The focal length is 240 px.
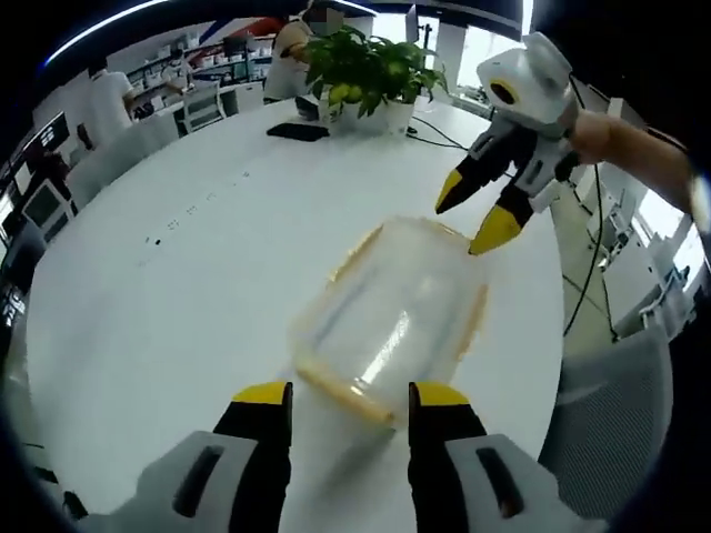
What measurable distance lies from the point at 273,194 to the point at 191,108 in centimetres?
289.7

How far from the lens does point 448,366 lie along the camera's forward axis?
8.04 inches

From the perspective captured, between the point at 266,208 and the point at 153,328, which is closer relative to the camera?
the point at 153,328

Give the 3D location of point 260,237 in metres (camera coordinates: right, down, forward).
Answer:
(-0.121, -0.049, 0.290)

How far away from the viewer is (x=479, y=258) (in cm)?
30.1

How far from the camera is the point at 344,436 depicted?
0.526ft

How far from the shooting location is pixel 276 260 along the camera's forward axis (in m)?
0.268

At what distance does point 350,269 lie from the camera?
268mm

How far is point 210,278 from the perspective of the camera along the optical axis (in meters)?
0.244

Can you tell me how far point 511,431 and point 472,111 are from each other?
3306mm

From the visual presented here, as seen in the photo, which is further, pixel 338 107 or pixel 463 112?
pixel 463 112

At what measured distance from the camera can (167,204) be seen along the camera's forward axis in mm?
334

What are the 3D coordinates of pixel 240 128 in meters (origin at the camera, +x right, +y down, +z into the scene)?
(-0.370, -0.483, 0.602)

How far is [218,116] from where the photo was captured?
2.095 metres

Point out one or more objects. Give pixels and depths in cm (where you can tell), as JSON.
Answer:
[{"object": "broad white tabletop", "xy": [167, 278], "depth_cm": 23.7}, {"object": "clear plastic food container", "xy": [389, 322]}, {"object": "potted plant", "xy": [372, 72], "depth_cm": 40.8}]

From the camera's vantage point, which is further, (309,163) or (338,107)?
(338,107)

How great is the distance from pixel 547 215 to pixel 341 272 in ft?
1.780

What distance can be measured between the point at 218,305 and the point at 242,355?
0.066 meters
